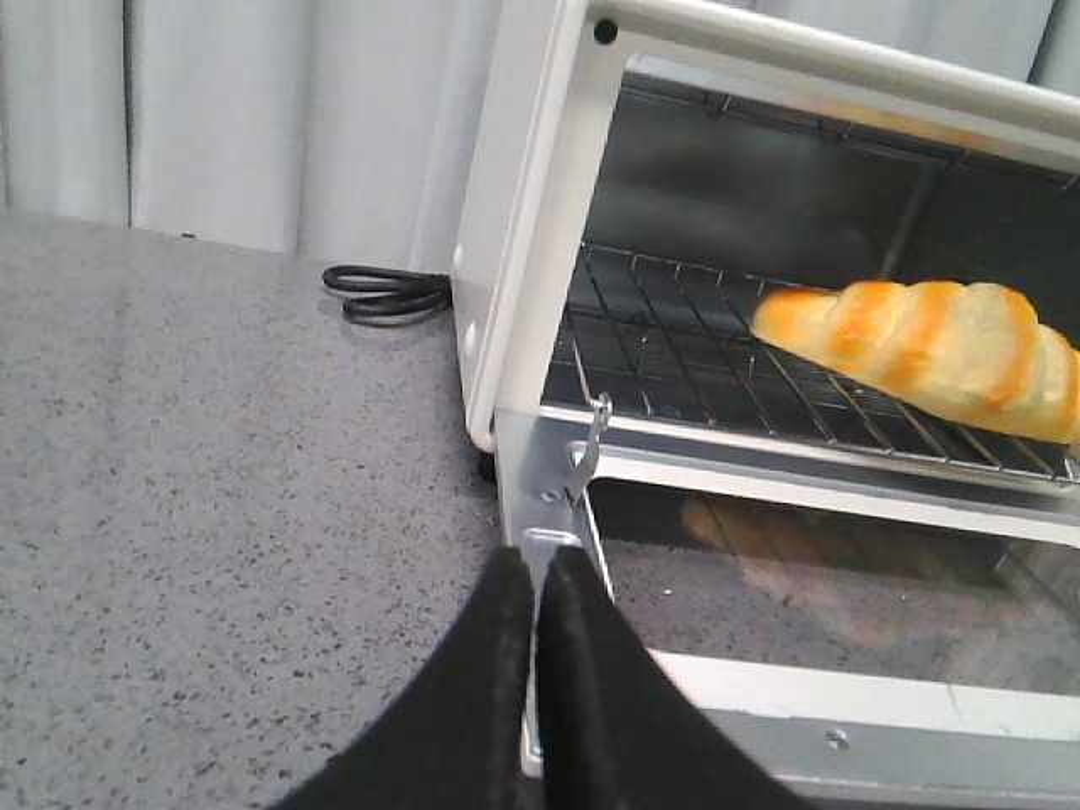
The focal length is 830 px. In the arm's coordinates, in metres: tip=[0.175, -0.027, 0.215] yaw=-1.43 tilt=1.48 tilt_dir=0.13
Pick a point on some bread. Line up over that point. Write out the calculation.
Bread: at (928, 345)
Going straight down, the gripper lands: below the image
Gap right in the image ≈ 0.159 m
Gap up in the image ≈ 0.205 m
Image right, in the arm's axes = (cos(yaw), sin(yaw)) = (cos(-1.43), sin(-1.43)) = (0.140, -0.990)
Image up, in the arm's axes = (-sin(yaw), cos(yaw)) = (0.990, 0.140)
Move = gap right × image right + gap up × image up = 0.159 × (0.140, -0.990) + 0.205 × (0.990, 0.140) = (0.225, -0.129) m
Target = tip + move = (0.175, -0.027) + (0.225, -0.129) = (0.400, -0.156) m
Distance to move = √(0.225² + (-0.129)²) = 0.259 m
Lined up to begin with (within 0.02 m)? 0.259 ≥ 0.02, so no
